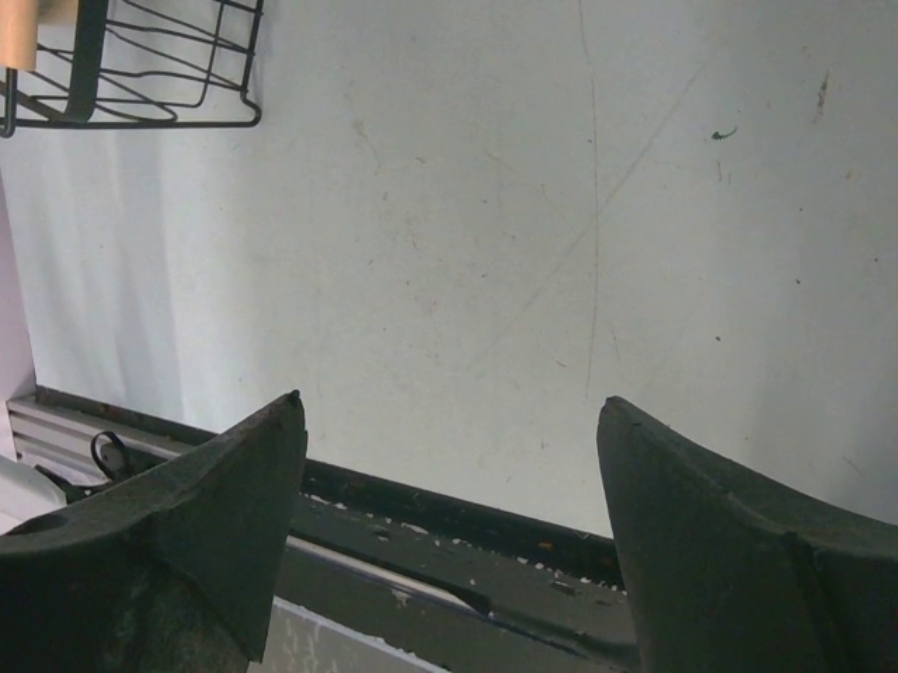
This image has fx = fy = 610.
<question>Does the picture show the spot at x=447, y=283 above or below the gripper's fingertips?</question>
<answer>above</answer>
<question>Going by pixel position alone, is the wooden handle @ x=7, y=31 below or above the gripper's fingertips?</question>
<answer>above</answer>
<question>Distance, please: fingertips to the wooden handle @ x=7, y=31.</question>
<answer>11.3 inches</answer>
